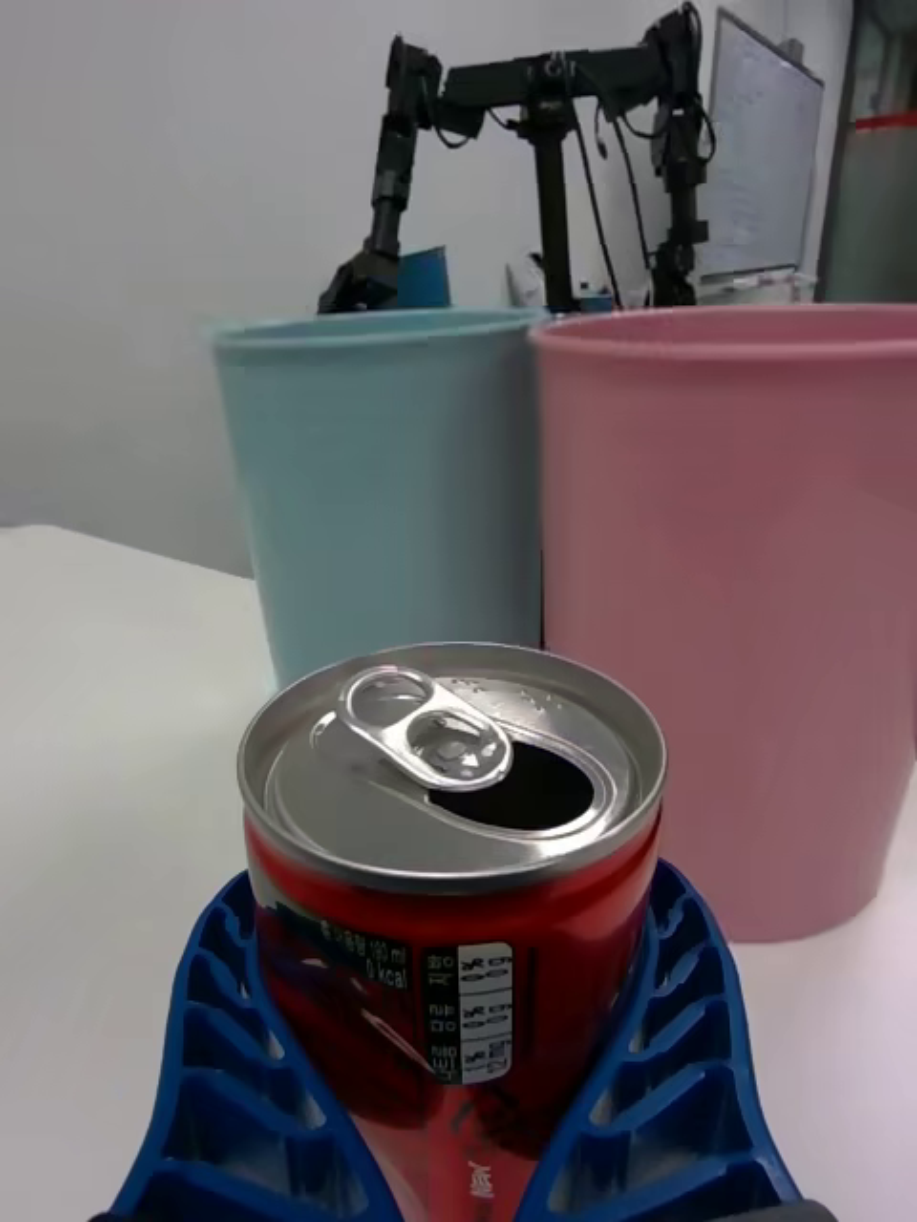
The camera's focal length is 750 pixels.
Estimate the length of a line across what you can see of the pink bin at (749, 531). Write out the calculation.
Actual size ≈ 25.9 cm
Opposite edges: (725, 308), (725, 930)
Apparent size = 930 − 308 = 622 px
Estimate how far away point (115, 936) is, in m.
0.309
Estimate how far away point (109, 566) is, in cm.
71.1
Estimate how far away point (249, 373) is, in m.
0.306
